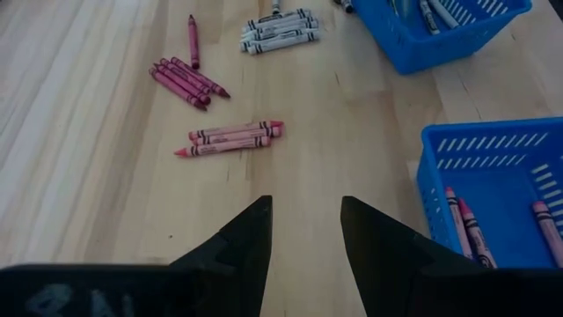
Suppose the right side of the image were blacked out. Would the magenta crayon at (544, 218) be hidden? yes
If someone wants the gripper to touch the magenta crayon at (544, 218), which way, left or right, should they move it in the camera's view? right
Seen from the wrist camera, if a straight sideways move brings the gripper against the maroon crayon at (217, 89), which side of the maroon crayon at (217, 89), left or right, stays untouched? left
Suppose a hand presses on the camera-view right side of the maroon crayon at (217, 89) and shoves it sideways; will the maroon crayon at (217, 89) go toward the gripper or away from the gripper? away from the gripper
